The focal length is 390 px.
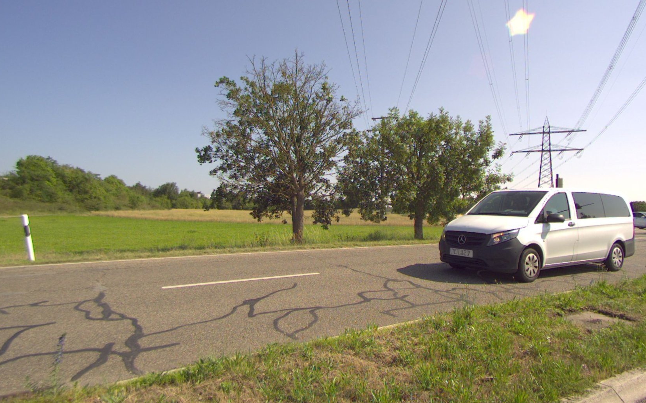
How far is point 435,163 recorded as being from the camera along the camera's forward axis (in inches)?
629

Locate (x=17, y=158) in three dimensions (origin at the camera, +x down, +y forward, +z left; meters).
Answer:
(-7.29, 67.82, 53.58)

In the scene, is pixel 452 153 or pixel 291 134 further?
pixel 452 153

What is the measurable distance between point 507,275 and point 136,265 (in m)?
7.49

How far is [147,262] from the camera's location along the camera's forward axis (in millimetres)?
8306

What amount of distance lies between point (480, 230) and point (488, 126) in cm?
1056

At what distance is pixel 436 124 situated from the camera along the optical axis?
16134 millimetres

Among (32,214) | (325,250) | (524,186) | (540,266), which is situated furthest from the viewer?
(32,214)

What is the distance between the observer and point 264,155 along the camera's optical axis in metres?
15.9

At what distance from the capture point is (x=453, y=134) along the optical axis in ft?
54.3

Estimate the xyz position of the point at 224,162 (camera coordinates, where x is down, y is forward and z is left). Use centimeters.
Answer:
(-157, 1598, 408)

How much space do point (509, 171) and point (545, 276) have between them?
37.2ft

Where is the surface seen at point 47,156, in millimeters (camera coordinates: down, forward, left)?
(-8172, 72016, 51281)

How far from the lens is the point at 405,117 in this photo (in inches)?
702

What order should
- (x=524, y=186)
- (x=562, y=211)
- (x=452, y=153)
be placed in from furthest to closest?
(x=452, y=153) > (x=524, y=186) > (x=562, y=211)

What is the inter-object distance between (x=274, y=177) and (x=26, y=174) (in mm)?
68209

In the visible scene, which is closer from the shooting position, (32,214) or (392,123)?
(392,123)

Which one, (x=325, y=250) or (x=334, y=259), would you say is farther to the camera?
(x=325, y=250)

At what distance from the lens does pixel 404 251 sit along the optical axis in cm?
1088

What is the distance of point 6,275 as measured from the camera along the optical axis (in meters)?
6.86

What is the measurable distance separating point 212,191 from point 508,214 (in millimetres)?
10045

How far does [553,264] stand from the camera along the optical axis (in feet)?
27.7

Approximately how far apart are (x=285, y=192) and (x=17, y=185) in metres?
64.5
